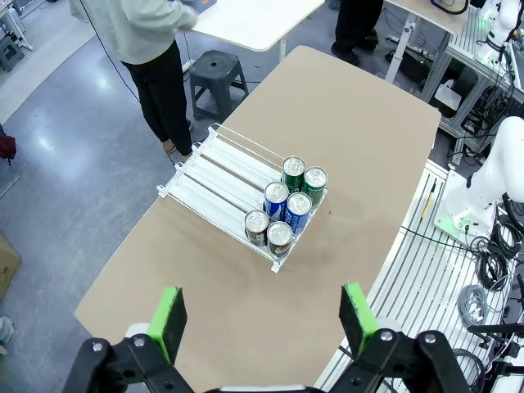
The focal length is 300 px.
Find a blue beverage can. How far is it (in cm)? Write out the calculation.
Location: (275, 192)
Endpoints: (264, 201), (285, 201)
Size in the image = 285 − 264 = 21 px
Real size ≈ 4.3 cm
Distance = focal length × real size / size in the image = 300 × 4.3 / 21 = 61.4 cm
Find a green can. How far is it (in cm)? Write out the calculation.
Location: (315, 176)
Endpoints: (303, 184), (324, 187)
Size in the image = √((324 − 303)² + (187 − 184)²) = 21 px
Real size ≈ 4.6 cm
Distance = focal length × real size / size in the image = 300 × 4.6 / 21 = 65.7 cm
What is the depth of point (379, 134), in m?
0.85
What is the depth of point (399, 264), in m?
0.82
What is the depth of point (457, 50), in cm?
128.7
